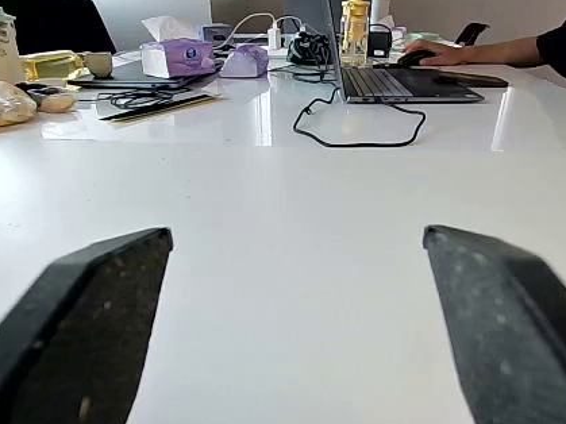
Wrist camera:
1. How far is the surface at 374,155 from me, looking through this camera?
0.459 m
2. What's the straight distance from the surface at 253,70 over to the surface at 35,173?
0.576 m
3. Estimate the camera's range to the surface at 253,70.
0.911 m
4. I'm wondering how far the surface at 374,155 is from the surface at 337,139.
0.072 m
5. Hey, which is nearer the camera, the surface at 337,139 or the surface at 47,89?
the surface at 337,139
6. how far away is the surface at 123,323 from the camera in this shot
0.079 m
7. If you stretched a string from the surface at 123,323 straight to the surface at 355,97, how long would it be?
0.681 m
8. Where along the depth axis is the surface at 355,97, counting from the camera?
0.705 m
